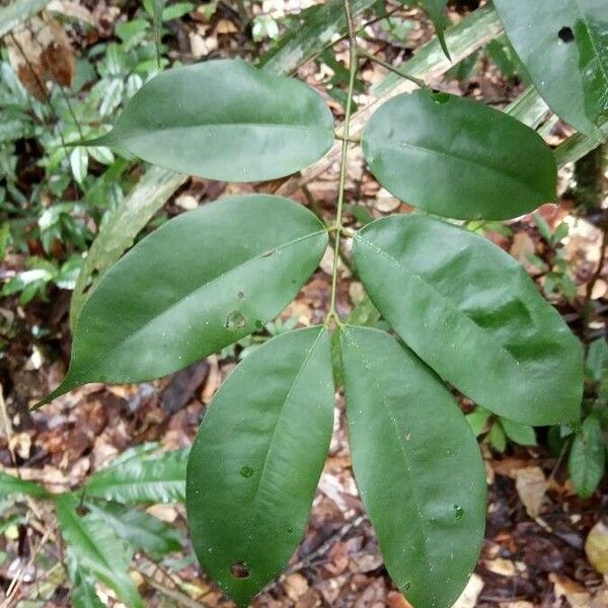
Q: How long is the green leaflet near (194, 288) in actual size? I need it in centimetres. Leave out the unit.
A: 12.0
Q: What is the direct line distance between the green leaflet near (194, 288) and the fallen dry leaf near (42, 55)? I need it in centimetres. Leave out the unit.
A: 54.6
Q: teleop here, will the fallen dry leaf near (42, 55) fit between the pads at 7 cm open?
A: yes
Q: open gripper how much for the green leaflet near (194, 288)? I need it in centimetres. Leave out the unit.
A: 4.8
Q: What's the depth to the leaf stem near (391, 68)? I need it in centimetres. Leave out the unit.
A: 41.3
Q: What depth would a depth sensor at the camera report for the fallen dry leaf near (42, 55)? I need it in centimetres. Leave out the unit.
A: 83.2
